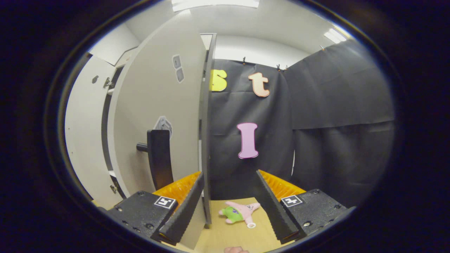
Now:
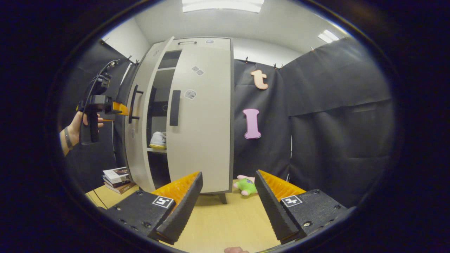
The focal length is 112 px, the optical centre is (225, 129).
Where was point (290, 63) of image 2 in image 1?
[296, 64]
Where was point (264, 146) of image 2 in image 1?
[261, 166]
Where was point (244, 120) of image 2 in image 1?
[239, 137]
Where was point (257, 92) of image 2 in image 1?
[256, 101]
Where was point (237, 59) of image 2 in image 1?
[232, 60]
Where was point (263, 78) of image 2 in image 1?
[264, 83]
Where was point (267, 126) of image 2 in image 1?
[266, 142]
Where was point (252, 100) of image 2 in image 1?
[249, 111]
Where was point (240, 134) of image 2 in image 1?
[233, 153]
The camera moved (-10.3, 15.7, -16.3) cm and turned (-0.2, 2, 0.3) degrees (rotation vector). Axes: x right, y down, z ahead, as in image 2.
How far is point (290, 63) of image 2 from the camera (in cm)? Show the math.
Match in image 1: (296, 64)
Lens distortion: too large to triangulate
Estimated depth ~ 94.1 cm
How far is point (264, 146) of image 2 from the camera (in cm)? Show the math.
Match in image 1: (261, 166)
Lens distortion: too large to triangulate
Estimated depth ~ 107.3 cm
